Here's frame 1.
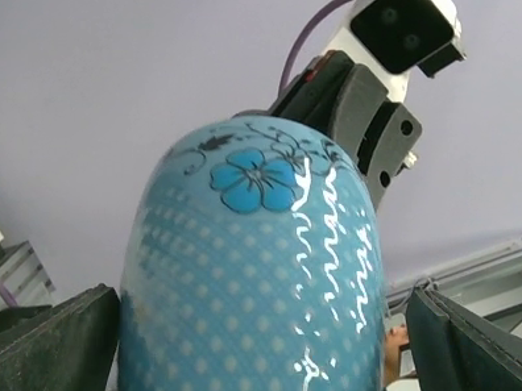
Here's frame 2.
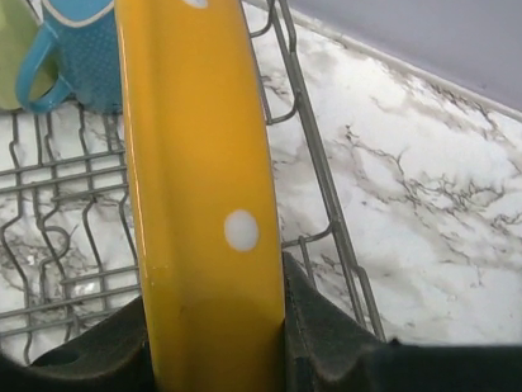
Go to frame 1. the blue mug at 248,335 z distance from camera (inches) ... 4.2
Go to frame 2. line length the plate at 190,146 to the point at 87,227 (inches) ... 13.5
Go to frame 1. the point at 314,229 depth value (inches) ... 5.1
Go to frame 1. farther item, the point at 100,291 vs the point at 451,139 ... point at 451,139
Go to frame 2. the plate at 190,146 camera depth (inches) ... 3.4
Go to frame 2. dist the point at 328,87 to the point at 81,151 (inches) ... 8.9
